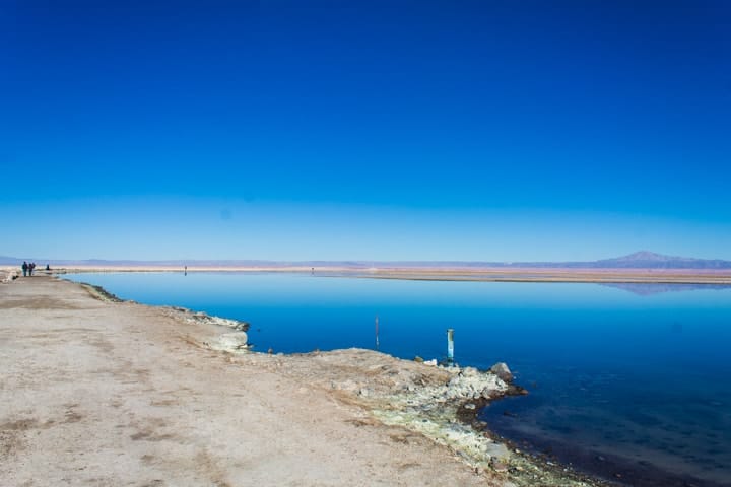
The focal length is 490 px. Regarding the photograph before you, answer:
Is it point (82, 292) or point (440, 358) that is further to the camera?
point (82, 292)

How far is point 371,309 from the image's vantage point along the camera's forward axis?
130 feet

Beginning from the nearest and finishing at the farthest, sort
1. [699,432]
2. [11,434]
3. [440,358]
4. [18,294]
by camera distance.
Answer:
[11,434] → [699,432] → [440,358] → [18,294]

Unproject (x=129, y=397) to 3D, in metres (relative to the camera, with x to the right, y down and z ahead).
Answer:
(-5.13, 3.34, 10.75)

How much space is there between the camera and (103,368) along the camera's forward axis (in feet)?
43.3

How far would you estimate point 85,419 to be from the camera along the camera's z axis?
362 inches

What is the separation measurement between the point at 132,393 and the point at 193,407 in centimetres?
184

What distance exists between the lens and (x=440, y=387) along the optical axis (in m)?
14.7

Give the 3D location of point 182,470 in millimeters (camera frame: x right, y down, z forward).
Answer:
(-2699, 3342, 7285)

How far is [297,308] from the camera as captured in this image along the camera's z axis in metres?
40.1

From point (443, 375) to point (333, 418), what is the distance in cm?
652

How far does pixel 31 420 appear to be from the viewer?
901 cm

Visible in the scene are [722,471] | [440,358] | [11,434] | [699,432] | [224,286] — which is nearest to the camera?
[11,434]

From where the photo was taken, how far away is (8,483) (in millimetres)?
6648

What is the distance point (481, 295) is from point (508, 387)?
130 feet

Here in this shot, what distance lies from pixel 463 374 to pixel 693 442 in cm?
660

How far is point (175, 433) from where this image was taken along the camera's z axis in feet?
28.6

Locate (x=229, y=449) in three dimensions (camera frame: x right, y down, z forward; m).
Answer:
(-2.24, 3.42, 8.18)

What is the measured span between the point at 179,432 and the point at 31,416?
9.64 ft

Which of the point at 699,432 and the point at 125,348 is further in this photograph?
the point at 125,348

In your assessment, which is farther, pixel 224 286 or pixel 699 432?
pixel 224 286

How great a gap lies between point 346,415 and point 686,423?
917cm

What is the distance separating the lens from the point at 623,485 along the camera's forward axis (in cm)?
937
